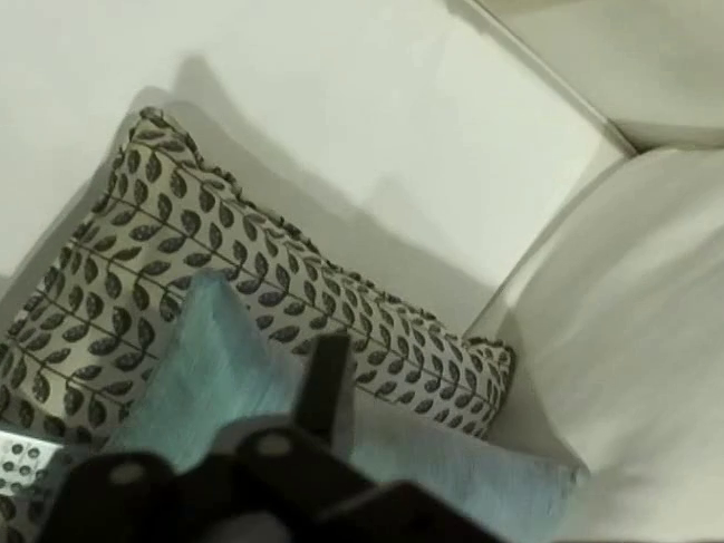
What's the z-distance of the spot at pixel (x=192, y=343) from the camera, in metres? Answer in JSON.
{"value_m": 0.472}
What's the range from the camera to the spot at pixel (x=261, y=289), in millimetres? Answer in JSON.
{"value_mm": 610}
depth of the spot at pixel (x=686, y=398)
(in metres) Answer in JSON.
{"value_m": 0.630}
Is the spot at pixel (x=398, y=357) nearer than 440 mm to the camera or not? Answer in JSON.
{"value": false}
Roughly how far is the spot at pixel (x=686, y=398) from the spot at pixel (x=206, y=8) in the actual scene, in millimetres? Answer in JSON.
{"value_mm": 484}
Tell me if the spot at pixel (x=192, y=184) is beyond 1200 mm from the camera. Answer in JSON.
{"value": false}
